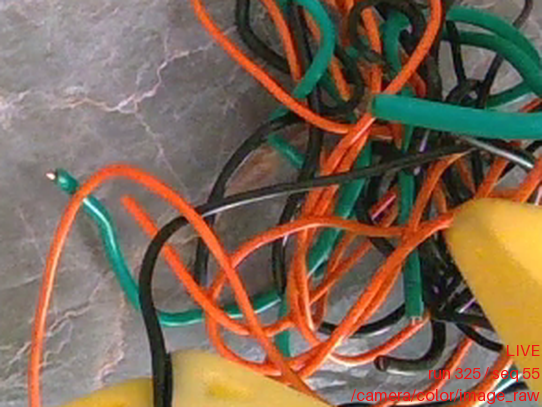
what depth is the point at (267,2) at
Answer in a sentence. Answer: Its depth is about 15.2 centimeters.
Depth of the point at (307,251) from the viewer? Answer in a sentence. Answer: Its depth is about 15.8 centimeters.
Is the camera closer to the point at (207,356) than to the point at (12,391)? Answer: yes
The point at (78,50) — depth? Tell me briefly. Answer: 14.3 centimeters or so.
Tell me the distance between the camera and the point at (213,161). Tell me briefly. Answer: Around 15.9 centimeters.
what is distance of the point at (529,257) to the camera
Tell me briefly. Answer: Looks like 8.8 centimeters.
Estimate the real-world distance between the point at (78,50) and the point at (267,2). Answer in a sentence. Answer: It's about 4.1 centimeters.
